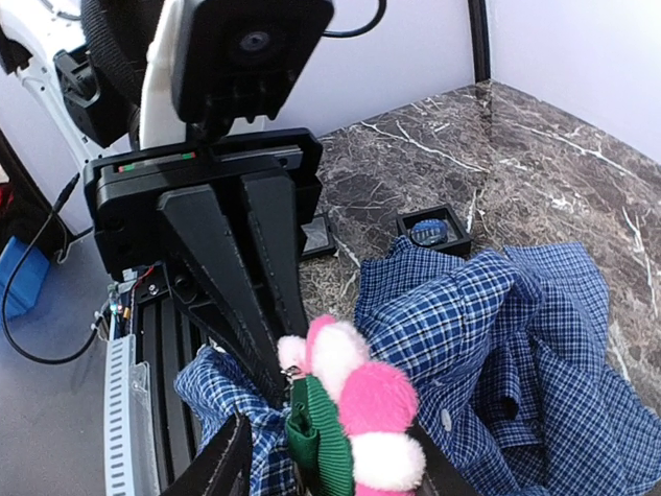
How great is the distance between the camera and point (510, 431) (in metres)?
0.223

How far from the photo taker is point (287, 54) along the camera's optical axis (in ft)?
0.278

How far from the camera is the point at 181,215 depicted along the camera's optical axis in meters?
0.108

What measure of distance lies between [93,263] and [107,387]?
28.7 cm

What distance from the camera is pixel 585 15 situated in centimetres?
41.2

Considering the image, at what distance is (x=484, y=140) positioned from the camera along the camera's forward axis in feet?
1.749

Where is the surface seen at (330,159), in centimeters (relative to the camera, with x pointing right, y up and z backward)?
(0.0, 14.9, -58.9)

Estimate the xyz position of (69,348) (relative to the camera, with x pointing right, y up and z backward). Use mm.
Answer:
(-373, -144, -404)

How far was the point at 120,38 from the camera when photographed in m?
0.122

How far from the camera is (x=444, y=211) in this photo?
1.365 feet

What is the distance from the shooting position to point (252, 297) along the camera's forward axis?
10.9 cm

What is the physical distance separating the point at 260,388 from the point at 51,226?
0.715m

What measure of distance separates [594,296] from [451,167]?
282 mm

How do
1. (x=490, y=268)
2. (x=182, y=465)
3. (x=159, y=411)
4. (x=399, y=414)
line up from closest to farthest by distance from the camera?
(x=399, y=414), (x=490, y=268), (x=182, y=465), (x=159, y=411)

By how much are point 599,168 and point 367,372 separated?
1.799 feet

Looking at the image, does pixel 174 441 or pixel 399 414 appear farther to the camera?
pixel 174 441

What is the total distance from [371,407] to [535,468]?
0.791ft

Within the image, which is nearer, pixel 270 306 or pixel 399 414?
pixel 399 414

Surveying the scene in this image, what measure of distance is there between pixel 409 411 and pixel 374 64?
2.344ft

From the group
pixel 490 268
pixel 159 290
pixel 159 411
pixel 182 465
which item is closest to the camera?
pixel 490 268

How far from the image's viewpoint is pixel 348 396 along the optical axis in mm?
74

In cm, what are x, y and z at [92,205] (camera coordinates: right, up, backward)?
(-8.6, 1.6, -11.0)

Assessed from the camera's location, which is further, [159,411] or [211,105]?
[159,411]
